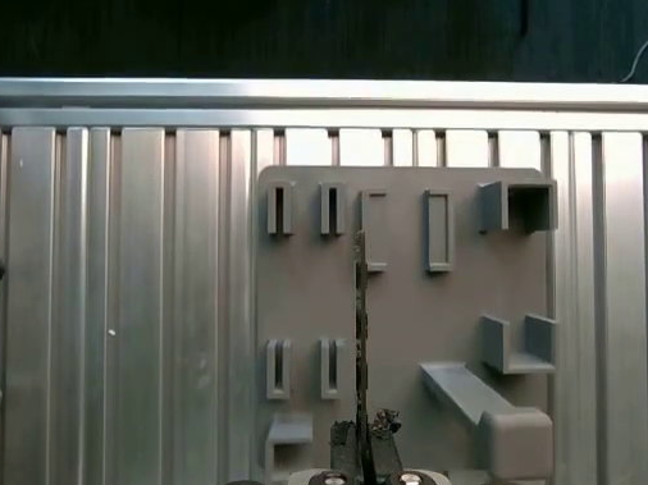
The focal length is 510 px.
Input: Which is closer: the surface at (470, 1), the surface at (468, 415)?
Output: The surface at (468, 415).
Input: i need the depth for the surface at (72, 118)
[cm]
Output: 36.4 centimetres.
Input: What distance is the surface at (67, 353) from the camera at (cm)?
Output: 36.3 centimetres.
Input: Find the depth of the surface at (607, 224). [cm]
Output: 37.5 centimetres.
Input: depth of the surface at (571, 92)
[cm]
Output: 37.4 centimetres.
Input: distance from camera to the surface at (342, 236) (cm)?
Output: 36.2 centimetres.
